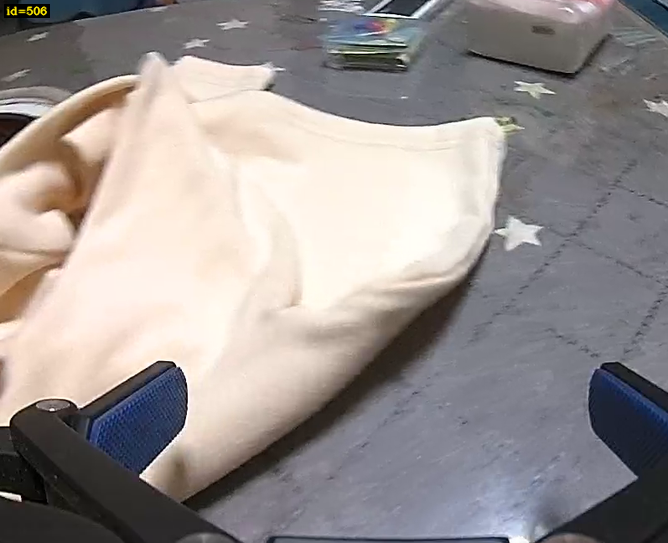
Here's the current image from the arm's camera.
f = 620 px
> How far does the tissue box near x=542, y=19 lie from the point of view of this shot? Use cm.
Its depth is about 39.4 cm.
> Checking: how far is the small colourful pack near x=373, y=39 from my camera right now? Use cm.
I'd say 43.6 cm.
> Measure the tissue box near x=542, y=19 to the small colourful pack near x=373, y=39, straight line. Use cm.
Around 12.5 cm.
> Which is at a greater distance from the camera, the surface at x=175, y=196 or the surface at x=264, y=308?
The surface at x=175, y=196 is the farther one.
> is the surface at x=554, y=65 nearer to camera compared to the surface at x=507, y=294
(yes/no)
no
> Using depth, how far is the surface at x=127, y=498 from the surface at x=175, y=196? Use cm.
Looks like 20.6 cm.
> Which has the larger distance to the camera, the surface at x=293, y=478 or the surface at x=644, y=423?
the surface at x=293, y=478
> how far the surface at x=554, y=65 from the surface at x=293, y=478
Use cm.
34.7 cm
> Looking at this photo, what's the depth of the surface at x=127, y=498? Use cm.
Close to 6.9 cm.
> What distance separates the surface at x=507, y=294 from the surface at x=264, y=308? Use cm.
~10.1 cm
